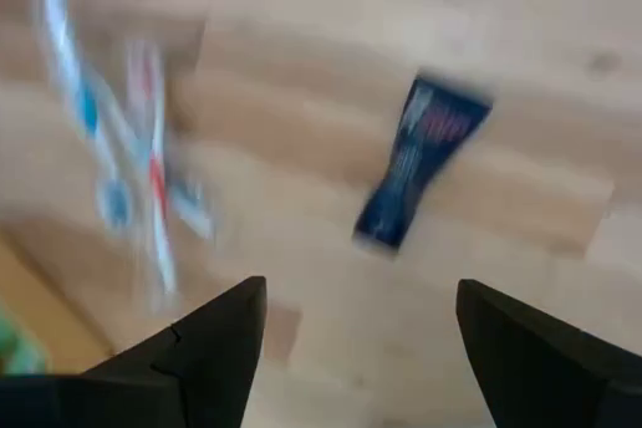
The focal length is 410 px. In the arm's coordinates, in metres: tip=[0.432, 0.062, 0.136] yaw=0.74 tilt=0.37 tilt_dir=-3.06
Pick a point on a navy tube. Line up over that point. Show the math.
Navy tube: at (419, 162)
Where the gripper would land: (411, 226)
Error right in the image ≈ 0.004 m
Error up in the image ≈ 0.038 m
Image right, in the arm's axes = (cos(yaw), sin(yaw)) = (cos(0.74), sin(0.74)) = (0.738, 0.674)
Image up, in the arm's axes = (-sin(yaw), cos(yaw)) = (-0.674, 0.738)
Move = error right × image right + error up × image up = 0.004 × (0.738, 0.674) + 0.038 × (-0.674, 0.738) = (-0.023, 0.031) m
New position = tip + move = (0.432, 0.062) + (-0.023, 0.031) = (0.409, 0.093) m
Length of the move = √((-0.023)² + 0.031²) = 0.039 m
Lined up before moving (within 0.02 m)? 0.039 ≥ 0.02, so no
